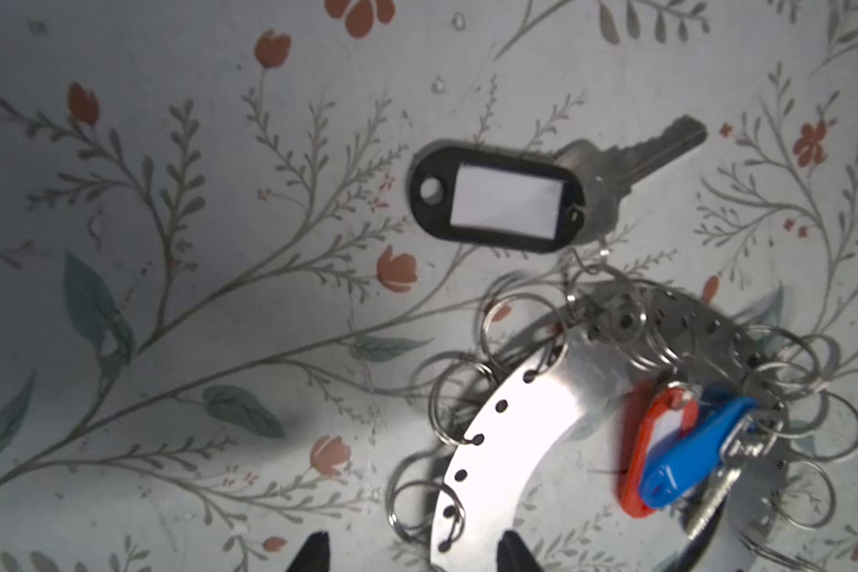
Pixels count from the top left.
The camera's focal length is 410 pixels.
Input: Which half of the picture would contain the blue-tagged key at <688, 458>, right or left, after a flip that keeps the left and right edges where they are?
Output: Right.
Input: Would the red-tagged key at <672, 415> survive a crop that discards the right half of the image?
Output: No.
